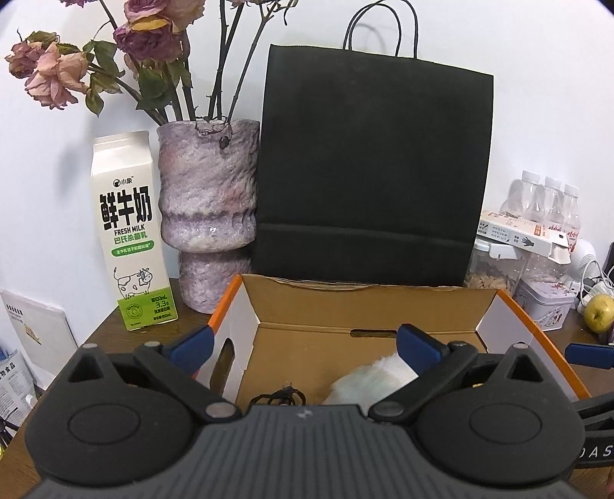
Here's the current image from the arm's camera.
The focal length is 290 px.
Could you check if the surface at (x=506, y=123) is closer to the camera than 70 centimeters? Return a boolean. True
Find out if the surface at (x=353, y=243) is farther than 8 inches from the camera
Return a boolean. True
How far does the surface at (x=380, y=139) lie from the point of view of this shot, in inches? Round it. 11 inches.
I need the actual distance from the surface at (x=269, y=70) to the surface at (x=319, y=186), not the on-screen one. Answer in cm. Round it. 14 centimeters.
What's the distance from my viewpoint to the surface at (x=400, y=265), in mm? 314 millimeters.
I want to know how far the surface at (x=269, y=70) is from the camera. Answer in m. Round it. 0.25 meters.
